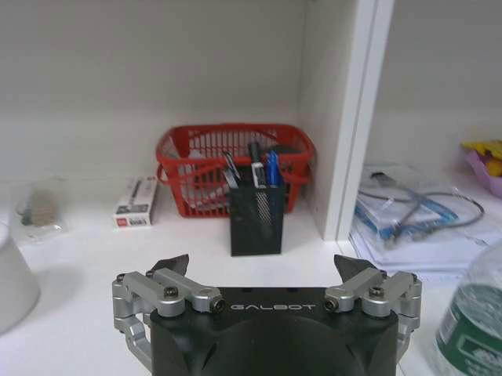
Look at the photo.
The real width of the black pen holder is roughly 7.0cm.
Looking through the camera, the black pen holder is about 40.3cm away.
